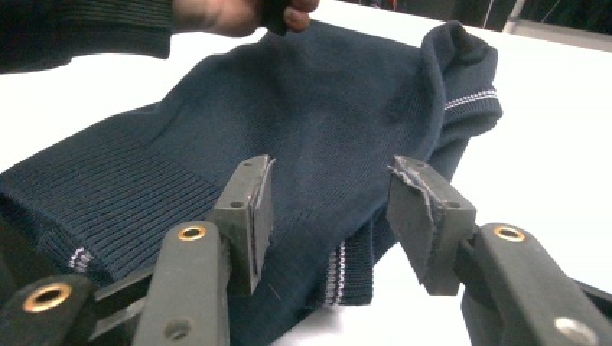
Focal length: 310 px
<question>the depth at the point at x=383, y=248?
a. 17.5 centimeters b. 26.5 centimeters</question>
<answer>a</answer>
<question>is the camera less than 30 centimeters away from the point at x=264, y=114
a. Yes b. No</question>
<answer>a</answer>
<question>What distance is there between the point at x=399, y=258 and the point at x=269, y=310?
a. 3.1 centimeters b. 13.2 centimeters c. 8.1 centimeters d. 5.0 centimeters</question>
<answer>c</answer>
